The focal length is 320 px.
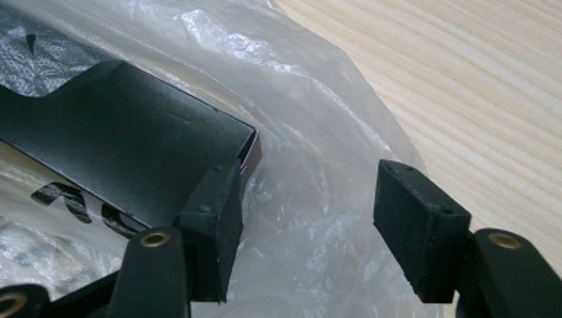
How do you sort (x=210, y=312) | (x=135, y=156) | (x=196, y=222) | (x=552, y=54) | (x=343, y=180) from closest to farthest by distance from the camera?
(x=196, y=222)
(x=135, y=156)
(x=210, y=312)
(x=343, y=180)
(x=552, y=54)

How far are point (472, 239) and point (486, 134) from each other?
137 mm

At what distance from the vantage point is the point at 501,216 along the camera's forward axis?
0.164 m

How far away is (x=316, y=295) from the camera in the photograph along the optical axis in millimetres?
150

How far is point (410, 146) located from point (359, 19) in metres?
0.088

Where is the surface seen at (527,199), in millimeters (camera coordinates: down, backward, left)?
(21, -167, -131)

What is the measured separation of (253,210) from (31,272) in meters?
0.108

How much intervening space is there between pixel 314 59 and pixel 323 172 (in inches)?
2.76

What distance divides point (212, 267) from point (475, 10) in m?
0.229

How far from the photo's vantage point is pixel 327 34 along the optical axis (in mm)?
198

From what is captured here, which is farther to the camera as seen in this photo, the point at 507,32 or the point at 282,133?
the point at 507,32

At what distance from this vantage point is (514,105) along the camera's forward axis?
0.604 ft

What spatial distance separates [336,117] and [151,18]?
12.2 centimetres

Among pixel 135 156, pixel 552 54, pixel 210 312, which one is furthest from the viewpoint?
pixel 552 54

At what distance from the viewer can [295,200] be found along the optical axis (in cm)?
16.3

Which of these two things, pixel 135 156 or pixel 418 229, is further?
pixel 135 156

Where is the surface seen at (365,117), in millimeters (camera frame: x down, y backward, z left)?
(-23, -180, -48)

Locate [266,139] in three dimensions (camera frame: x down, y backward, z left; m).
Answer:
(-0.010, -0.170, 0.008)

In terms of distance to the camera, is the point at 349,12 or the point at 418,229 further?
the point at 349,12

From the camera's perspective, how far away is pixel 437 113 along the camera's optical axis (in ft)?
0.597

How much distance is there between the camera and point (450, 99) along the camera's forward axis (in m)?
0.185

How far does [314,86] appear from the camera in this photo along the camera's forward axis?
181 mm

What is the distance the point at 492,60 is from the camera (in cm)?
19.4
